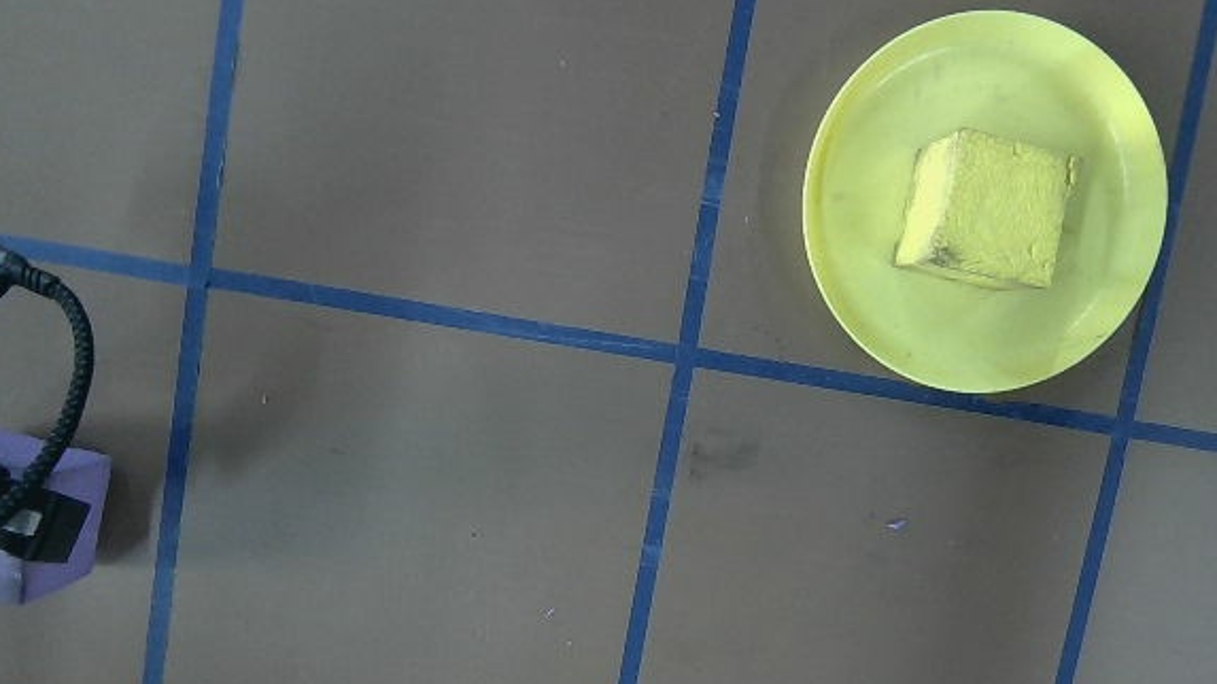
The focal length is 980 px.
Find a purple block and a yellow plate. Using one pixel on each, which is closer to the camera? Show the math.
Purple block: at (7, 580), depth ≈ 43.2 cm
Yellow plate: at (1007, 75), depth ≈ 49.5 cm
Compare the depths: 43.2 < 49.5
Closer to the camera: purple block
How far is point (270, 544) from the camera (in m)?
0.509
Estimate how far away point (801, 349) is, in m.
0.511
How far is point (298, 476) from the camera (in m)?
0.504
